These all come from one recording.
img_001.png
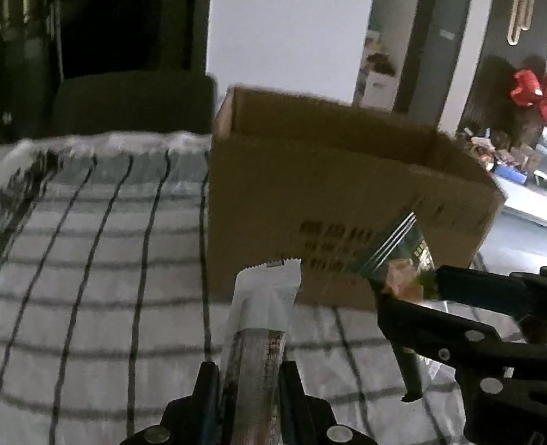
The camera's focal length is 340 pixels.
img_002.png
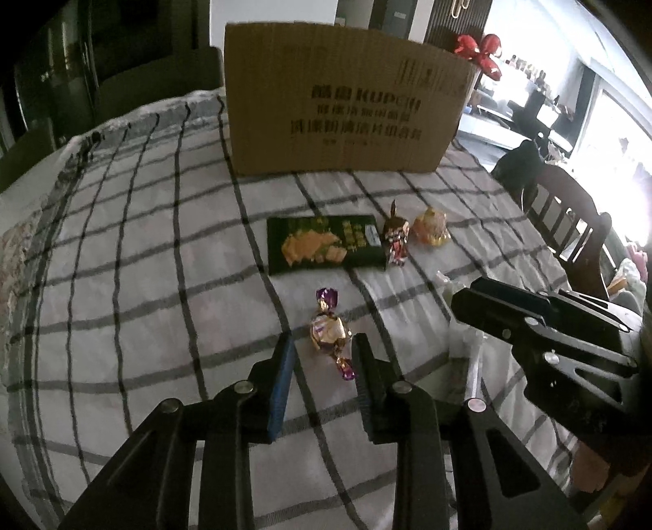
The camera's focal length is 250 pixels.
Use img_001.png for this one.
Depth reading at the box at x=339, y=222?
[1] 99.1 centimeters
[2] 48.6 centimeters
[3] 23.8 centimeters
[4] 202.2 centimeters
3
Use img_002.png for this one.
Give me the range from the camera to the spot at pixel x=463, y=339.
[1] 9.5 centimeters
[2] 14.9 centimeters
2
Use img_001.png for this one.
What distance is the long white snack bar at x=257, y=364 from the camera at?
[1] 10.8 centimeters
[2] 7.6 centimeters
1
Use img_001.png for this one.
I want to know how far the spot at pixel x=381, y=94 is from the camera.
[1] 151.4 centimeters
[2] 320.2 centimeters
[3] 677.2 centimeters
2
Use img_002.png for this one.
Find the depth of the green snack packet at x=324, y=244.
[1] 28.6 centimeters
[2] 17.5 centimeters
2
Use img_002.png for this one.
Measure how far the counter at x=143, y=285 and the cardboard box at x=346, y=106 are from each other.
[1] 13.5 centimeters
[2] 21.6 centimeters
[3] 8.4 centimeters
2
